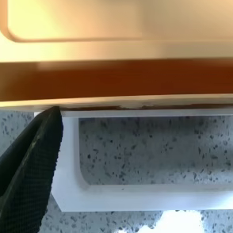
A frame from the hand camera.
**Depth-wise, point (111, 124) or point (90, 24): which comes first?**
Point (90, 24), it seems.

**Which is nearer in depth, point (52, 113) or the white loop handle @ (174, 197)?**
Point (52, 113) sits closer.

**Estimate how far from the lens point (136, 151) is.**
It's about 0.182 m away.

